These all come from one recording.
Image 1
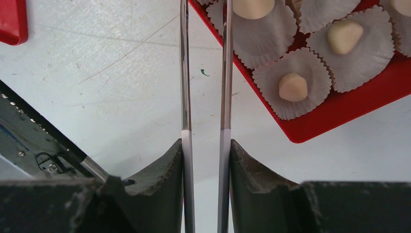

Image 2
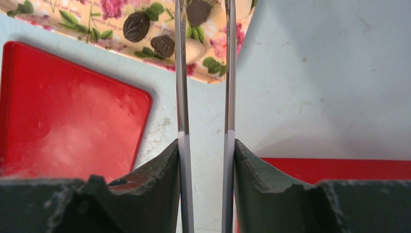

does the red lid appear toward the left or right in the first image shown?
Left.

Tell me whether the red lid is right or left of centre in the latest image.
Left.

